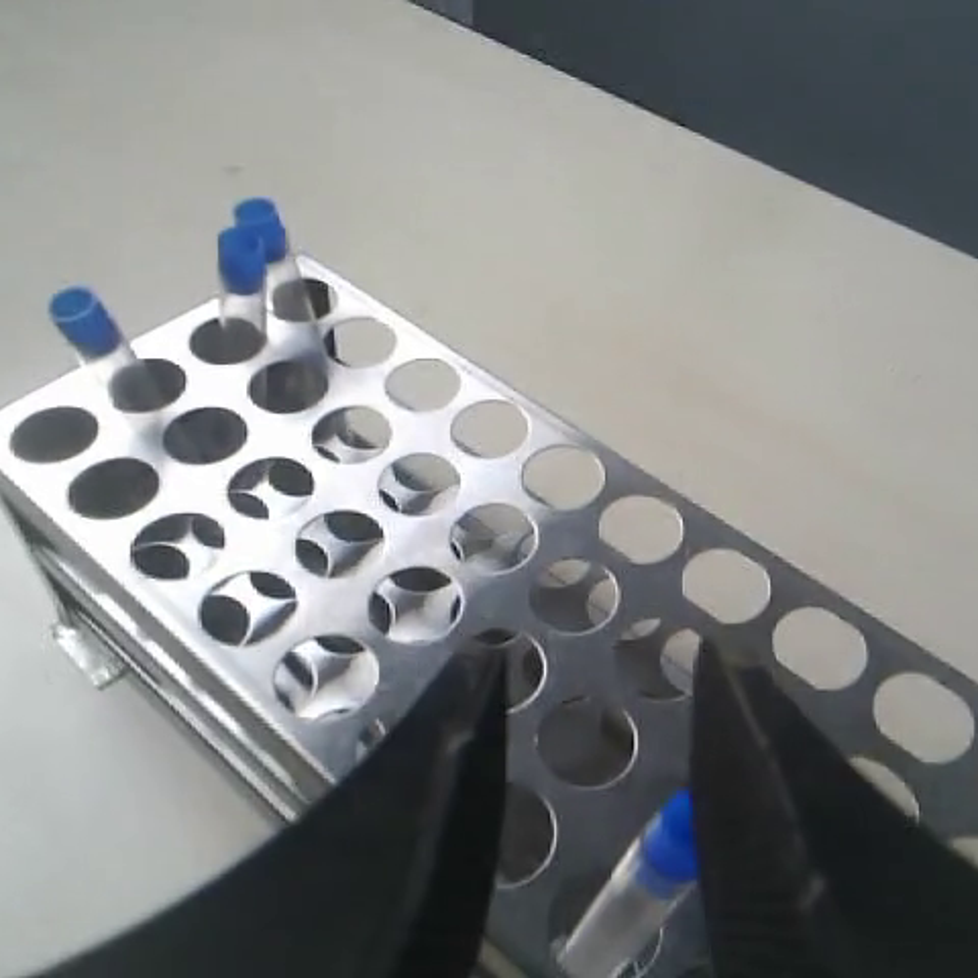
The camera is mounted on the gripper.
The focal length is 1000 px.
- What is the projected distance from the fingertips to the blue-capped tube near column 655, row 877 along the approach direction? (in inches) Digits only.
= 1.1
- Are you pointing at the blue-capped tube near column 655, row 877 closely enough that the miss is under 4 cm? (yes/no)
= No.
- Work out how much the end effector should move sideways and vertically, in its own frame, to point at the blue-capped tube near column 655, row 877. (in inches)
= right: 0.3 and down: 2.0
